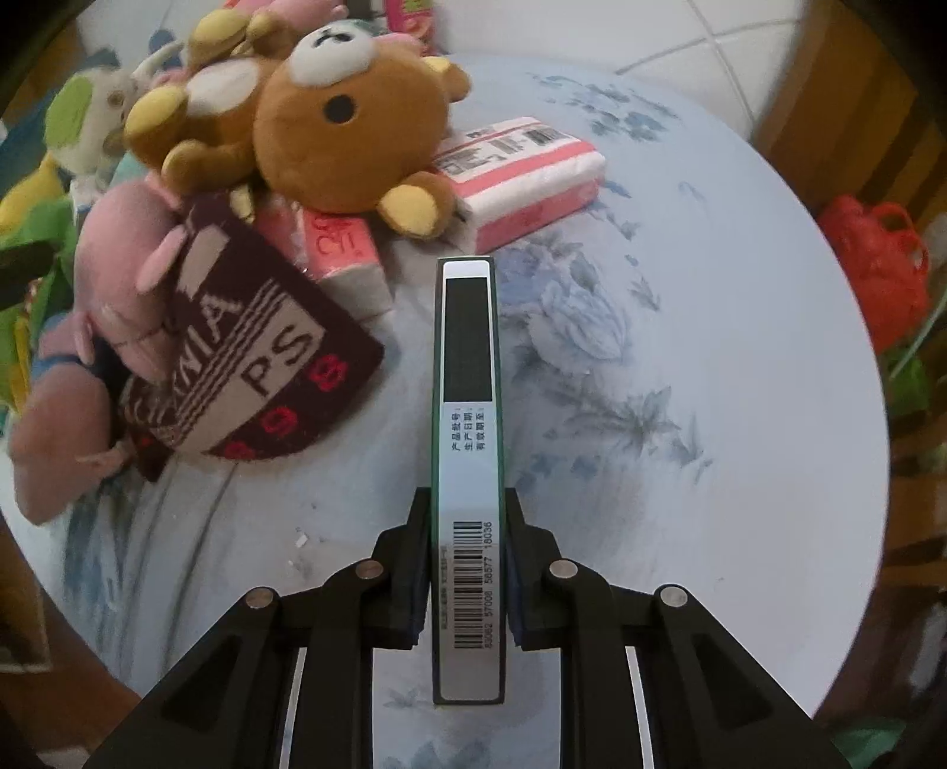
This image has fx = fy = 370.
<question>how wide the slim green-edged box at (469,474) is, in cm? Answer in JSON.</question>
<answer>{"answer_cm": 2.0}</answer>
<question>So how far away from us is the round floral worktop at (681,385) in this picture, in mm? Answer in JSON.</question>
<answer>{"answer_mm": 197}</answer>
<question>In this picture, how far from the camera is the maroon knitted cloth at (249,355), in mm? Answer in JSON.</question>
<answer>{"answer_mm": 137}</answer>
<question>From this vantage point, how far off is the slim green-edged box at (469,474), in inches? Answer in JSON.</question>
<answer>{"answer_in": 4.0}</answer>
